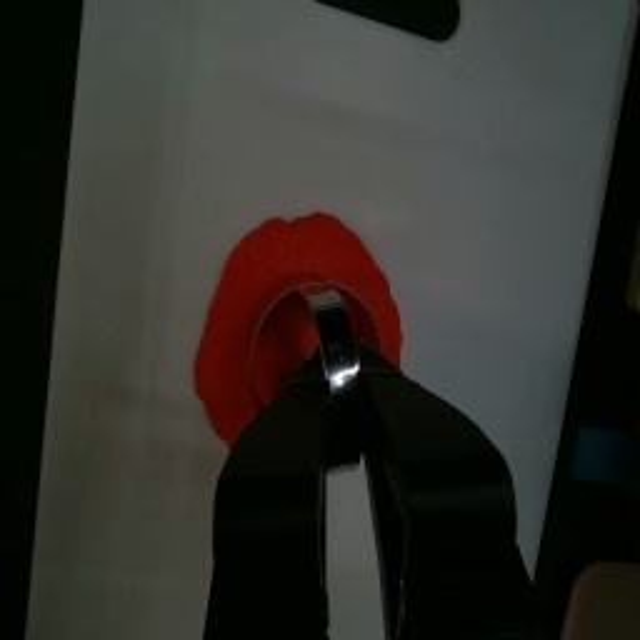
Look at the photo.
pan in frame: no
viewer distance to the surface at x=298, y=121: 20 centimeters
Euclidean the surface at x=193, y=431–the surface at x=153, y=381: 3 centimeters
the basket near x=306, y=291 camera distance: no basket in this image
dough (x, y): x=291, y=338
